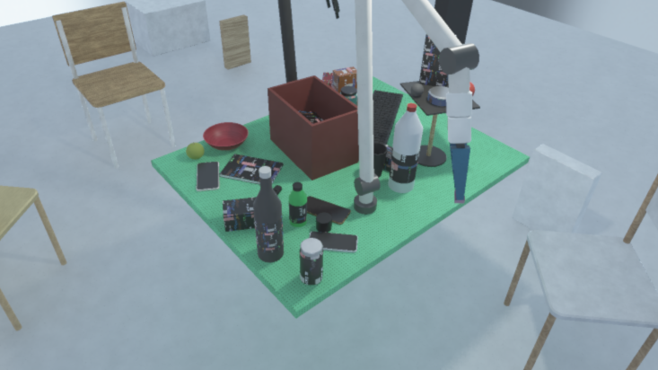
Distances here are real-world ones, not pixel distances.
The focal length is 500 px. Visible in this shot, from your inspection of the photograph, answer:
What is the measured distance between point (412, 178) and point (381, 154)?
0.424 feet

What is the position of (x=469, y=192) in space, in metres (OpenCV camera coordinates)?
(0.477, 0.026, 1.692)

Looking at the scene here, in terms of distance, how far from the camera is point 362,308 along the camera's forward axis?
2.336 metres

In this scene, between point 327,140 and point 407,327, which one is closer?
point 327,140

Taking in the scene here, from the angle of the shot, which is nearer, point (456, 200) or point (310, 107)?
point (456, 200)

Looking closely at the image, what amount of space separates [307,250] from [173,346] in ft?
3.874

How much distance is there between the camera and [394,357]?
2.140 meters

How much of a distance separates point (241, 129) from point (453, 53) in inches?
42.00

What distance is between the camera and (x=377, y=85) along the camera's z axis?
228.2 centimetres

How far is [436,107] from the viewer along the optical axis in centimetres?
162.0

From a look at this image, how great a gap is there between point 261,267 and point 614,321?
1.261 metres

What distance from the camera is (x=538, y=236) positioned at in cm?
207.1

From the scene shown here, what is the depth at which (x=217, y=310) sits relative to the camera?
2.313 m

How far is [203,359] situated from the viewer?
6.947 ft

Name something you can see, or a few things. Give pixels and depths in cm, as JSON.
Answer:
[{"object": "phone", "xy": [337, 242], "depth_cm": 148.5}, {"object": "jar", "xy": [311, 261], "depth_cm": 130.2}, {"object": "bottle", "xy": [297, 206], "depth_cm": 148.8}, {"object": "can", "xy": [438, 96], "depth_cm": 160.4}]

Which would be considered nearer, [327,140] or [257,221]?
[257,221]

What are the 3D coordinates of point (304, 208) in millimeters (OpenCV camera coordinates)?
(-73, 71, 1508)

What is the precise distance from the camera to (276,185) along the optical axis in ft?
5.475
